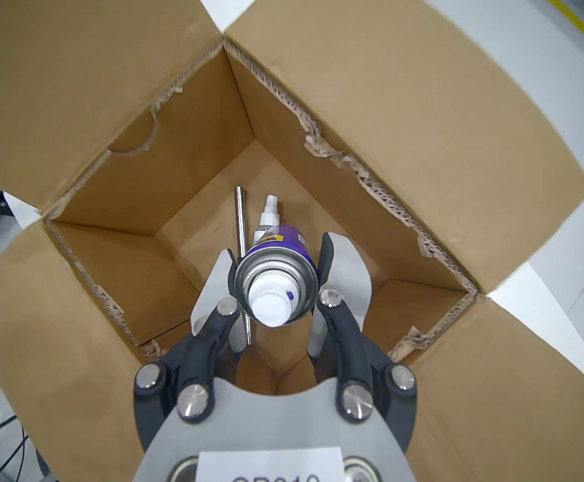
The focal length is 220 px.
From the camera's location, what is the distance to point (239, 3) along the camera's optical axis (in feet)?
1.22

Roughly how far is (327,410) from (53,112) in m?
0.26

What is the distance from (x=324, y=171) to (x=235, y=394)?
20.7cm

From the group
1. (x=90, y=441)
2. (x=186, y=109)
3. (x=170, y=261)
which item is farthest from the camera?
(x=170, y=261)

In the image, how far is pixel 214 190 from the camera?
338 mm

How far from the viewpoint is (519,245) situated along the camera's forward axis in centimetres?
16.0

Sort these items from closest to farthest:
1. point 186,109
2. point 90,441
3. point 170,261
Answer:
point 90,441, point 186,109, point 170,261

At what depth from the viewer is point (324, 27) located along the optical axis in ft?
0.58

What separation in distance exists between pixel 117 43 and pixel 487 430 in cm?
40.9

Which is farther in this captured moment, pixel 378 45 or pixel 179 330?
pixel 179 330

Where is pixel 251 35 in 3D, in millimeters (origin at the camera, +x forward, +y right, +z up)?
(183, -31, 180)

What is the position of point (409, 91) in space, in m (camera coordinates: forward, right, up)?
(0.168, 0.098, 0.119)

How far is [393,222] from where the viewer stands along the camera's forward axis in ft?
0.62

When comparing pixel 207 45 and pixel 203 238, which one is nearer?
pixel 207 45

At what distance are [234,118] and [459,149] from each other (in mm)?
243

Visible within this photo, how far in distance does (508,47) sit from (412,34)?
1.443 ft

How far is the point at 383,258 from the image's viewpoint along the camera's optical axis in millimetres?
271

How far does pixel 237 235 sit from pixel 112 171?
0.540ft

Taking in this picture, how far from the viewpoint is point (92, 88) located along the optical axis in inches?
6.41

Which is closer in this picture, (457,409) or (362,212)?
(457,409)

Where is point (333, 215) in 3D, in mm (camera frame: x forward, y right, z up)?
(314, 67, 33)

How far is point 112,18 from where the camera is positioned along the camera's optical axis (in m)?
0.14

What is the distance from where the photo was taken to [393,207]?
17.7cm
